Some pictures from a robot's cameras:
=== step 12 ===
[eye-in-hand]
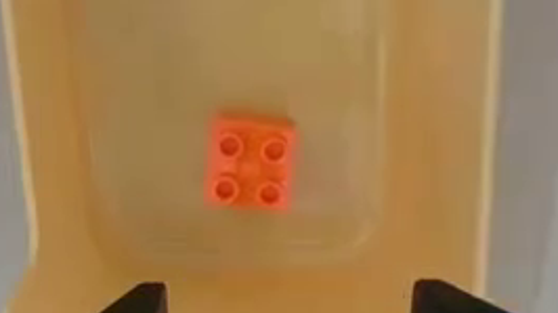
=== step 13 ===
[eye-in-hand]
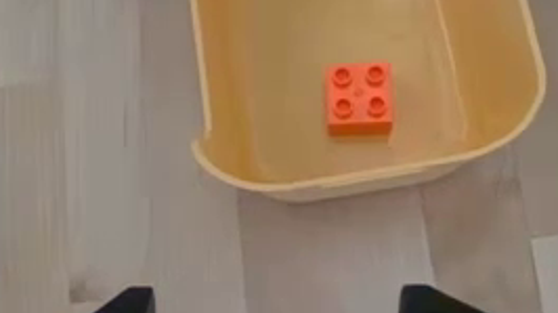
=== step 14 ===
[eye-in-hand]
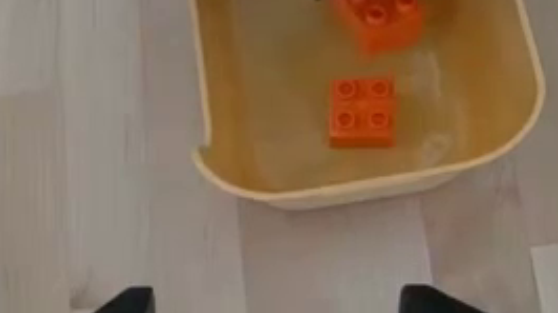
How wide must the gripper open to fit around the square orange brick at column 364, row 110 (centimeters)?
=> 3.2 cm.
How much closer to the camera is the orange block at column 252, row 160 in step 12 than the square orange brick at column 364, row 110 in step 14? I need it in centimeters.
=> 9.1 cm.
